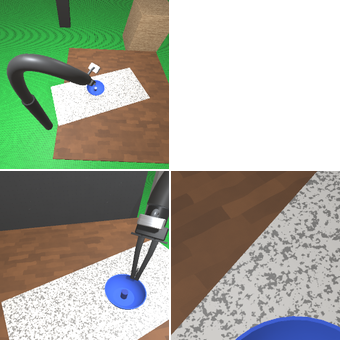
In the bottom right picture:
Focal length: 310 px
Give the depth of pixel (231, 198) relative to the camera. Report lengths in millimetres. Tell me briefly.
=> The distance from the camera to pixel (231, 198) is 370 mm.
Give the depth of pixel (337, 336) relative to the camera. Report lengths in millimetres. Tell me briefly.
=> The distance from the camera to pixel (337, 336) is 231 mm.
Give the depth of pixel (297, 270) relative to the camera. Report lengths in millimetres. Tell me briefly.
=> The distance from the camera to pixel (297, 270) is 308 mm.
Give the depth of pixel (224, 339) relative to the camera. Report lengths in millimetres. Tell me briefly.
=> The distance from the camera to pixel (224, 339) is 274 mm.
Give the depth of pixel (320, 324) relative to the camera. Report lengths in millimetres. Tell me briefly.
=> The distance from the camera to pixel (320, 324) is 232 mm.
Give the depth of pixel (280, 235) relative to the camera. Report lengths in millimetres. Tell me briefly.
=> The distance from the camera to pixel (280, 235) is 333 mm.
